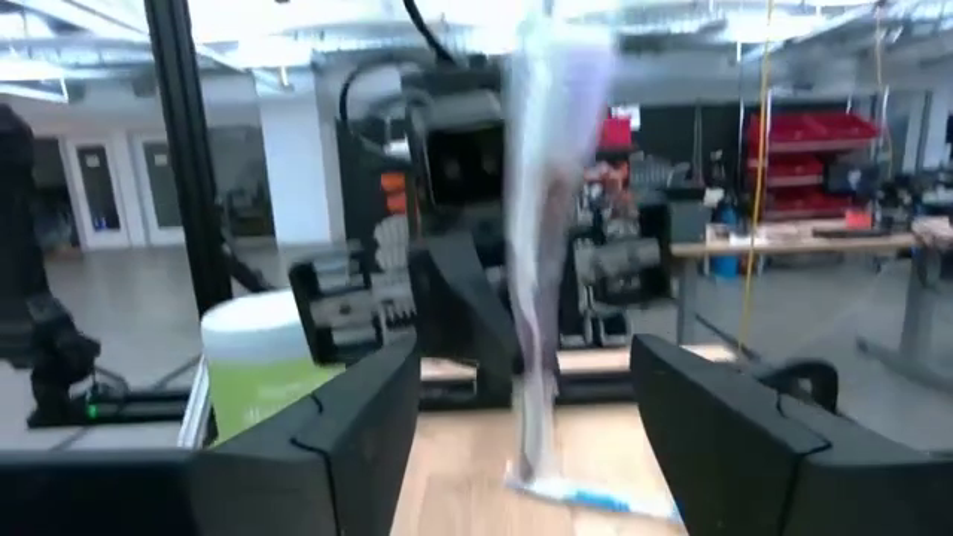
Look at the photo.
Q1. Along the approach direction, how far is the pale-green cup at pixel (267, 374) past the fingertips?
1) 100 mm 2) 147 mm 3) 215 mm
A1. 3)

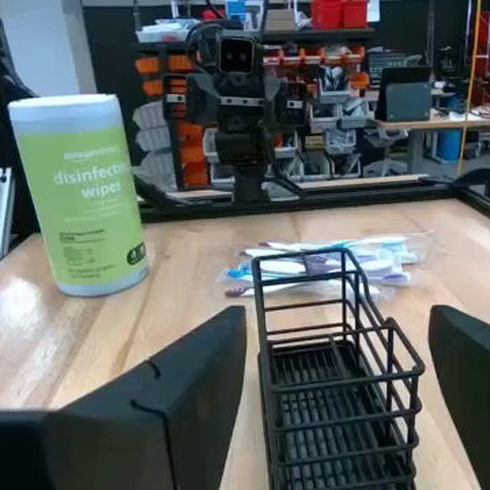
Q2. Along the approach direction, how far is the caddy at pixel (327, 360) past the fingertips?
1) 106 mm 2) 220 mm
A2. 2)

